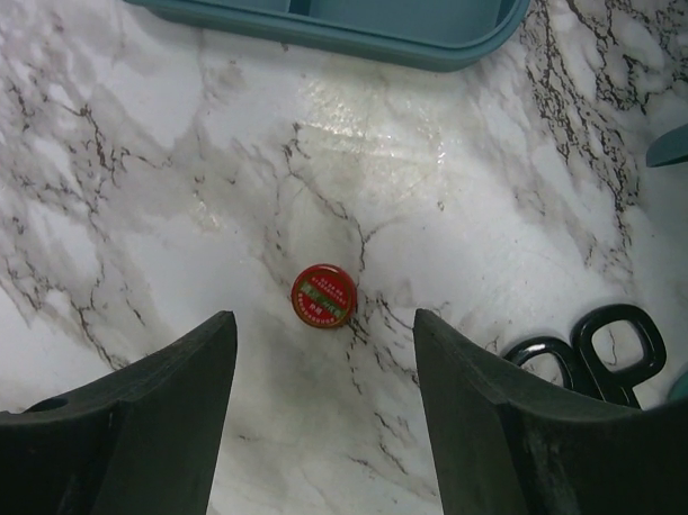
The spot at <474, 262> sits 18cm from the camera.
The spot at <417, 75> sits 17cm from the camera.
The spot at <304, 268> sits 18cm from the camera.
The spot at <436, 68> sits 17cm from the camera.
The spot at <226, 396> sits 14cm from the camera.
The spot at <493, 495> sits 7cm from the camera.
Looking through the camera, the spot at <210, 480> is about 12cm away.
